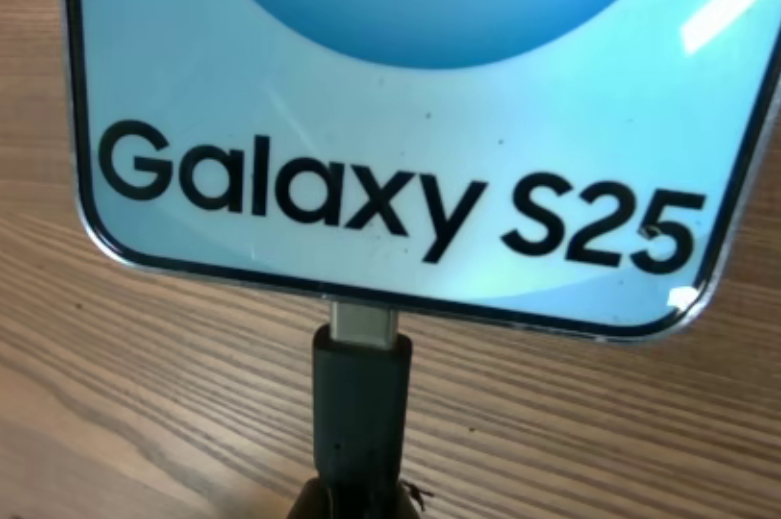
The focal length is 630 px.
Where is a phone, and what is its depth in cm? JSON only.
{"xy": [431, 123], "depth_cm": 5.9}
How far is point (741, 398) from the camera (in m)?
0.231
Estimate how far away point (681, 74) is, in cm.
5.4
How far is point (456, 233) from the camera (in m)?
0.062
